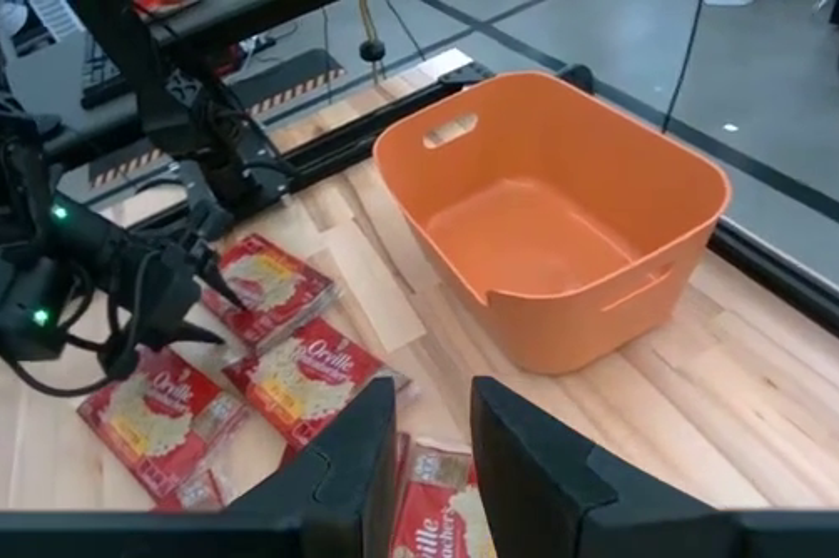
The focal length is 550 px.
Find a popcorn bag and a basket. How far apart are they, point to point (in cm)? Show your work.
Popcorn bag: at (162, 416), depth ~ 49.3 cm
Basket: at (564, 206), depth ~ 55.1 cm
Offset across the image ~ 43.4 cm
Depth offset = 55.1 - 49.3 = 5.8 cm
Straight-line distance = sqrt(offset across the image**2 + depth offset**2) = sqrt(43.4**2 + 5.8**2) = 43.8 cm
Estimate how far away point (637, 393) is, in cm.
40.8
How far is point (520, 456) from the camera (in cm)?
7.8
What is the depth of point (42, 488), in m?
0.487
